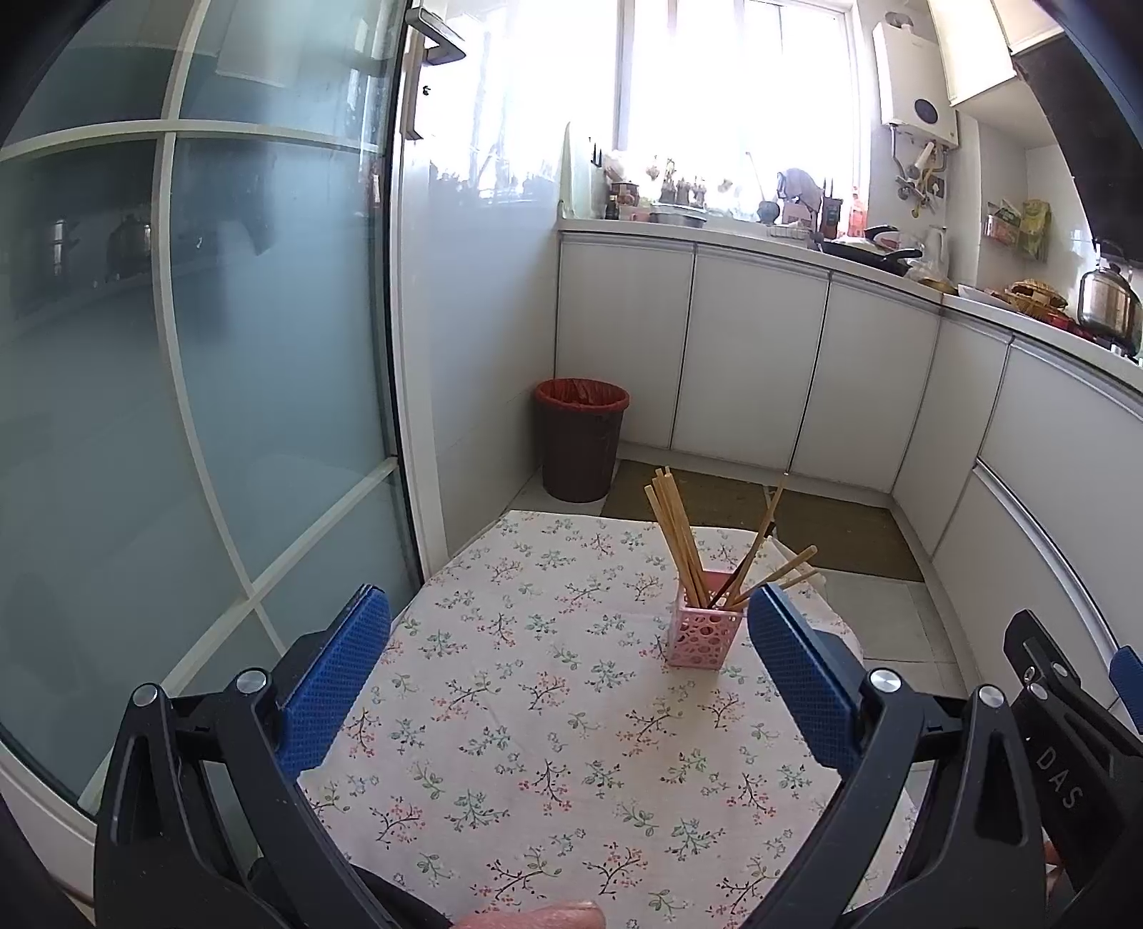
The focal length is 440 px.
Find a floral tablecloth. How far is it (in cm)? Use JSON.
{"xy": [542, 722], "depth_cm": 40.8}
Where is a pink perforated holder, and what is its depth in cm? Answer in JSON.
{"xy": [701, 635], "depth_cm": 45.2}
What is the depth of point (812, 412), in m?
1.21
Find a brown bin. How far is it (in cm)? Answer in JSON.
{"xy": [581, 440], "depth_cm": 116.9}
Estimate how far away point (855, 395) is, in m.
1.14
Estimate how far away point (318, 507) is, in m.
0.39
